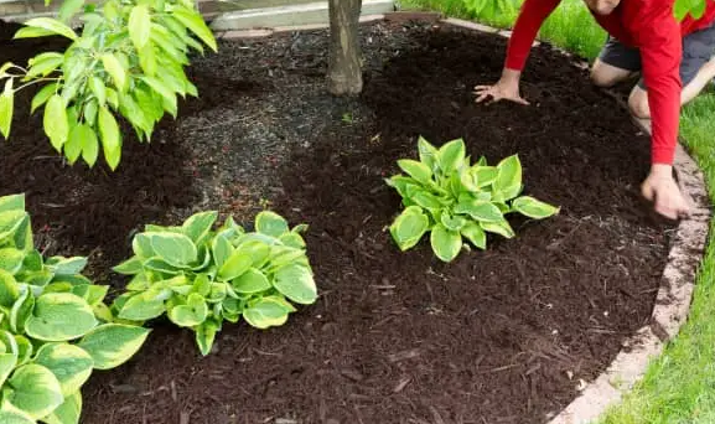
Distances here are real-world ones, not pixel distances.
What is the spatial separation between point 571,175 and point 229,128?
1.52m

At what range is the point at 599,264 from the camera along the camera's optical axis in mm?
2767

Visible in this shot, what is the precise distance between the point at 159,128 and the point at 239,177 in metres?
0.53

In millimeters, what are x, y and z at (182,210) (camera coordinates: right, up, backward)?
(-684, 7, -2980)

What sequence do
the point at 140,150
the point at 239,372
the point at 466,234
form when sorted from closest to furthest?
the point at 239,372 → the point at 466,234 → the point at 140,150

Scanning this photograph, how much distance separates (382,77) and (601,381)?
2.05m

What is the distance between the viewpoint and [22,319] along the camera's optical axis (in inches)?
82.4

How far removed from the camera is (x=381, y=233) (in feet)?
9.37

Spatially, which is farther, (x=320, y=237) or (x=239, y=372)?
(x=320, y=237)

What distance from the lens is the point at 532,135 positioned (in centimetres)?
340

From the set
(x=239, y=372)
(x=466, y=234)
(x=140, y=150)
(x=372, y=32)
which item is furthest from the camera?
(x=372, y=32)

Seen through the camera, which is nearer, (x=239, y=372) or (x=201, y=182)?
(x=239, y=372)

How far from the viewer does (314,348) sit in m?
2.38

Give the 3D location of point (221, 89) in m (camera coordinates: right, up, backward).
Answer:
(-0.67, 0.60, -3.74)

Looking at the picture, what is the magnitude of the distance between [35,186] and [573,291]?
2105 millimetres

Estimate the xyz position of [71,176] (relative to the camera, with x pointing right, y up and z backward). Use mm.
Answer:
(-1162, 143, -3089)

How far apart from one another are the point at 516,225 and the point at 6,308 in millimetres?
1811

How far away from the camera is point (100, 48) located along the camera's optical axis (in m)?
1.71

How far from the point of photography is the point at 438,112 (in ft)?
11.6

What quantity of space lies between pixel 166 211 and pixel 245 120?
0.75 meters

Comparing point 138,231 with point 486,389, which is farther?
point 138,231

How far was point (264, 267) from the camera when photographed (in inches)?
95.3

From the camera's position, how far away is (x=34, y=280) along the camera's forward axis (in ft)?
7.32
